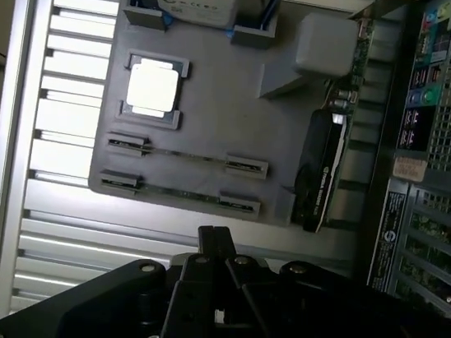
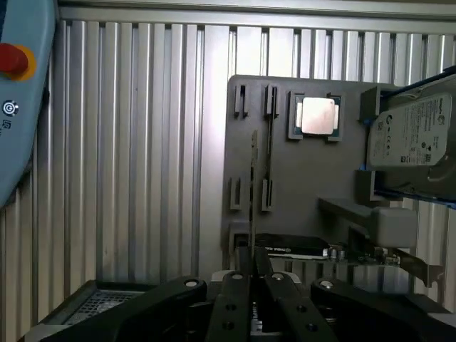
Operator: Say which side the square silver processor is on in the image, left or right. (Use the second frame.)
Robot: right
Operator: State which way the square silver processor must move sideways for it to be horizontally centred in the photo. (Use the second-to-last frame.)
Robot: right
